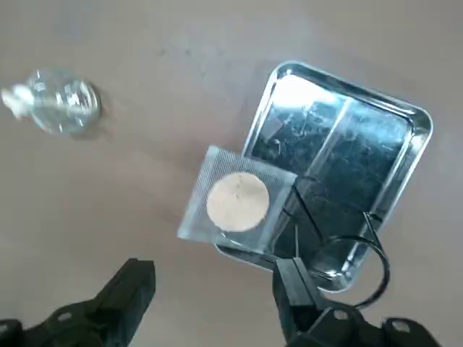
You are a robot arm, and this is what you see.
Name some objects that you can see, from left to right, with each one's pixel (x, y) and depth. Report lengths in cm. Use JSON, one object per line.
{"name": "square wire gauze", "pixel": [196, 225], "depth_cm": 36.1}
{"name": "silver metal tray", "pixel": [357, 149], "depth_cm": 35.7}

